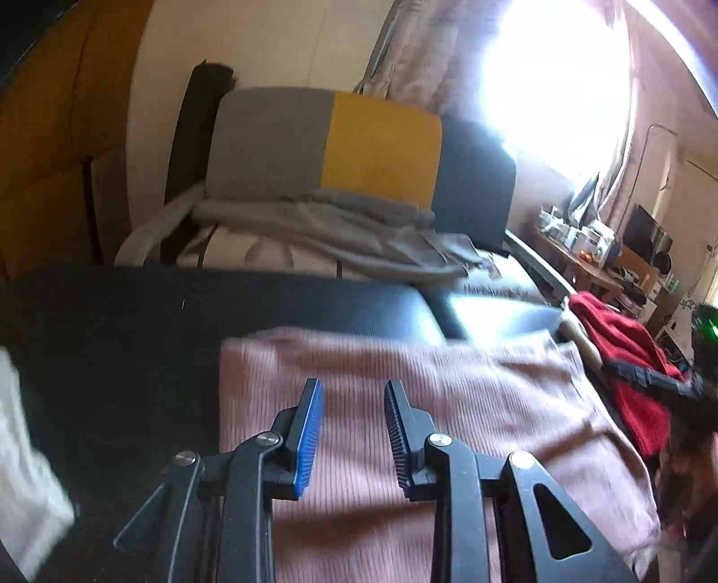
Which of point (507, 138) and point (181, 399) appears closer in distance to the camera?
point (181, 399)

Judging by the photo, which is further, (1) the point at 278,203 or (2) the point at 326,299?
(1) the point at 278,203

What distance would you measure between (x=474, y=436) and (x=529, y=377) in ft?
0.440

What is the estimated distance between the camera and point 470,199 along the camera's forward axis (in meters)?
0.926

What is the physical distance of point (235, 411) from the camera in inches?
7.79

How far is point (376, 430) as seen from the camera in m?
0.207

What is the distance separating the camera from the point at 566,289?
70.6 centimetres

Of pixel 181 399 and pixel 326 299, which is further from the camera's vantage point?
pixel 326 299

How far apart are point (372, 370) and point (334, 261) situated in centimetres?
43.2

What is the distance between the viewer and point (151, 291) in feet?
1.067

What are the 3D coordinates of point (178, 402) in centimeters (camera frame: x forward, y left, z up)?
(21.3, 16.3, -8.6)

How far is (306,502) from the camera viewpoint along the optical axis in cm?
15.1

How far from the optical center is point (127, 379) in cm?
21.2

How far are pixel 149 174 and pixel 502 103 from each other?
1.593 m

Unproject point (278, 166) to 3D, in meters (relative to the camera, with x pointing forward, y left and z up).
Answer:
(0.776, 0.234, 0.459)

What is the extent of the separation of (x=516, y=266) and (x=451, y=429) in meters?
0.859

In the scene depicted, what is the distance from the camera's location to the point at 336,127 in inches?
29.92

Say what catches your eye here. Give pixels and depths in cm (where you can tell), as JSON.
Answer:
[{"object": "black table", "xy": [112, 323]}, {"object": "grey-yellow-navy cushion", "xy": [350, 144], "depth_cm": 78.8}]
